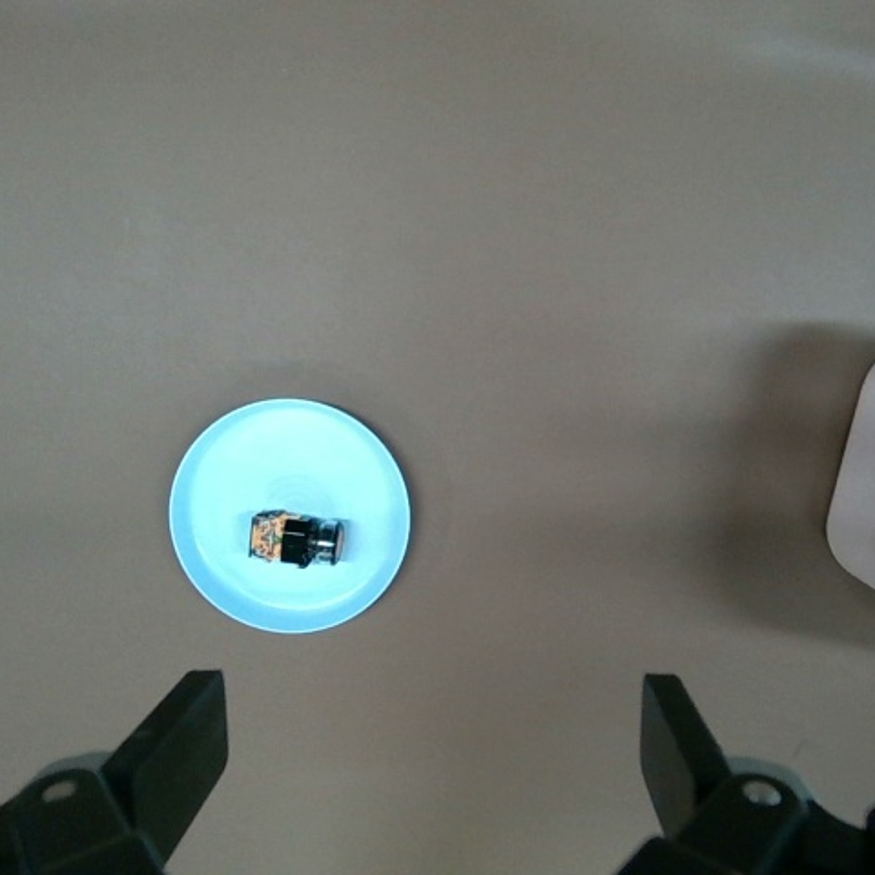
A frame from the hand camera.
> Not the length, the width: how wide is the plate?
7.4 in
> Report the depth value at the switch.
21.1 in
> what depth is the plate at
21.9 in
